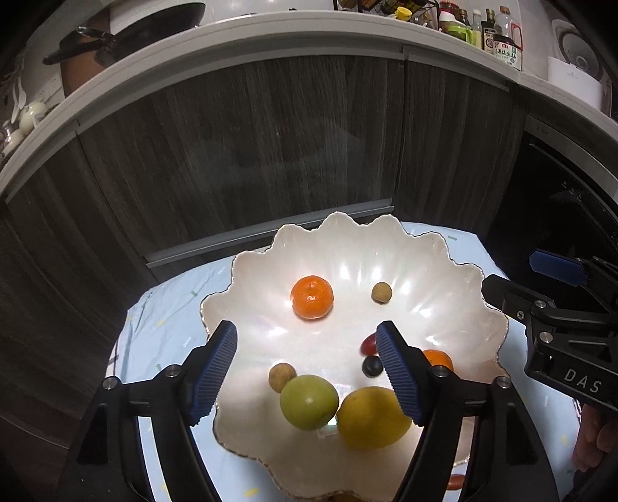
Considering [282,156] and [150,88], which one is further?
[282,156]

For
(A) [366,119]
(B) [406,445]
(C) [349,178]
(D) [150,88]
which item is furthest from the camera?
(C) [349,178]

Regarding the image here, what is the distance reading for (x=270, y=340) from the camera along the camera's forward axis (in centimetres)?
23.6

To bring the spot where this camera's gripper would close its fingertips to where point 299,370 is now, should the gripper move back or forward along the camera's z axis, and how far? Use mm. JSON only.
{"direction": "forward", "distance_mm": 86}

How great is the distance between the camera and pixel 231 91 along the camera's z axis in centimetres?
27.2

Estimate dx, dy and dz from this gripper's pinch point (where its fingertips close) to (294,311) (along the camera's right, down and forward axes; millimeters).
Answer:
(-13, 18, 125)

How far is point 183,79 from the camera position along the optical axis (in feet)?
0.767

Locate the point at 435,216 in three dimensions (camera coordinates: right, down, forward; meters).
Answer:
(0.349, -0.124, 0.565)

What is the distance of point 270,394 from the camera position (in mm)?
194

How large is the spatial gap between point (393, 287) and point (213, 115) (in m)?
0.351

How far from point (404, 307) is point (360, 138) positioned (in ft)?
0.992

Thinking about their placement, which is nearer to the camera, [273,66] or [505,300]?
[505,300]

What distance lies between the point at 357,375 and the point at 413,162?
42.6 cm

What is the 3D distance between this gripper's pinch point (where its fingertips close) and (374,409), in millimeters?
84

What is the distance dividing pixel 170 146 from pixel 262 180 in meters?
0.174

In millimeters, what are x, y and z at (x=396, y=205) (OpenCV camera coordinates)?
(207, -131, 508)

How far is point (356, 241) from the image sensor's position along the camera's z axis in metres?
0.271

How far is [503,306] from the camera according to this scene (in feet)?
0.327

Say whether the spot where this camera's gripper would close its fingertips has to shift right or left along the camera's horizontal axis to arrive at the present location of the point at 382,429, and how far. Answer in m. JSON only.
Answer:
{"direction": "right", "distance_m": 0.054}

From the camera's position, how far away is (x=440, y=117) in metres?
0.361

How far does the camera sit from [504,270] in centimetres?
57.7

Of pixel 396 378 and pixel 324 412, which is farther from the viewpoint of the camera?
pixel 324 412

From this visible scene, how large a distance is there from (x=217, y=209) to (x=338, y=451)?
0.413 metres

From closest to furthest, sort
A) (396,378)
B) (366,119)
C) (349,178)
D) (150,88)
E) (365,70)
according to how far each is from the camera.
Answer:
(396,378), (150,88), (365,70), (366,119), (349,178)

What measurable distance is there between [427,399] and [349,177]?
0.429 meters

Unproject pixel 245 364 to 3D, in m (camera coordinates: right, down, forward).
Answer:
(-0.057, 0.096, 0.204)

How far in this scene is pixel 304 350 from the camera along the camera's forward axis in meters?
0.231
